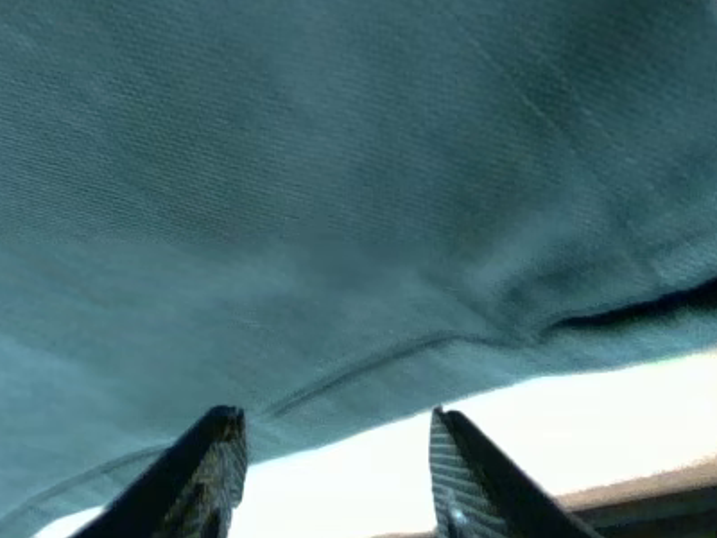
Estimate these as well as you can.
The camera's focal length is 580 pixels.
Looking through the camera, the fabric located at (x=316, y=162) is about 3.6 in away.
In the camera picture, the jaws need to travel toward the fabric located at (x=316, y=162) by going up.
